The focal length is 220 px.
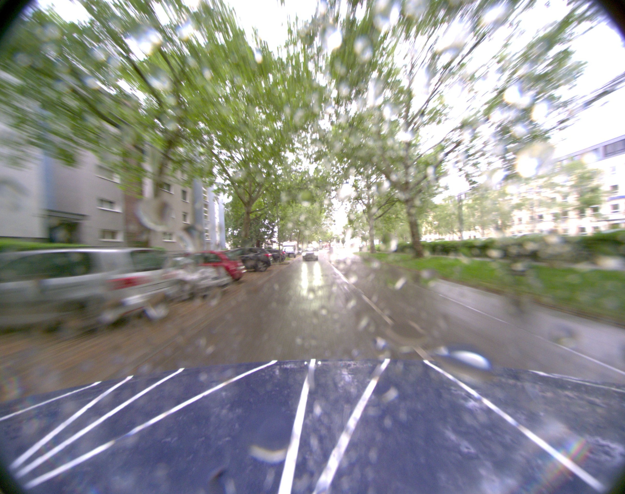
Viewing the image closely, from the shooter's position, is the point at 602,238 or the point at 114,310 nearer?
the point at 114,310

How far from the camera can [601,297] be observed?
18.5ft

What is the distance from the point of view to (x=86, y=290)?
12.9 ft

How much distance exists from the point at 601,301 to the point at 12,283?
12.5 metres

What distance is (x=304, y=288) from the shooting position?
29.0ft

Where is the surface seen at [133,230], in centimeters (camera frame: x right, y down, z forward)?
(-1731, -180, 2105)

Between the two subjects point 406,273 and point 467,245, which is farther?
point 467,245

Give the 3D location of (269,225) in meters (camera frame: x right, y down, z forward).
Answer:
(-10.61, -5.77, 52.76)

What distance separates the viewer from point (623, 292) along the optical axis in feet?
19.8

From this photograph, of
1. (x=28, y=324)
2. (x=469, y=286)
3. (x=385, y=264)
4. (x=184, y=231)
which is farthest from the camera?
(x=184, y=231)

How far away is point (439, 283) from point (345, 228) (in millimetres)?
60402

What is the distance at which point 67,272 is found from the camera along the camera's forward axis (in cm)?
397

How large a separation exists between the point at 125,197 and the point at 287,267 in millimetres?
17240

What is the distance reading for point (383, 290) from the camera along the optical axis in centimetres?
836

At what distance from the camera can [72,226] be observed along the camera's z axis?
17322 mm

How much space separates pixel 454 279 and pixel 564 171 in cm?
3060

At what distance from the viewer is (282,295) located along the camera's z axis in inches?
305

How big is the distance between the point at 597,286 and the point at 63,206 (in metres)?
30.8

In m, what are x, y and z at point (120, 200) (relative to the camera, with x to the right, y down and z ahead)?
(-18.26, -4.60, 20.76)

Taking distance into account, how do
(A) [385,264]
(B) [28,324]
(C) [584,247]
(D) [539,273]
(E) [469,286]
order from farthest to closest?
(A) [385,264], (C) [584,247], (D) [539,273], (E) [469,286], (B) [28,324]

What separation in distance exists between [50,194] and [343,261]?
2538cm

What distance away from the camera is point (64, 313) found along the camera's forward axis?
160 inches

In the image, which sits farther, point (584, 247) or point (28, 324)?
point (584, 247)
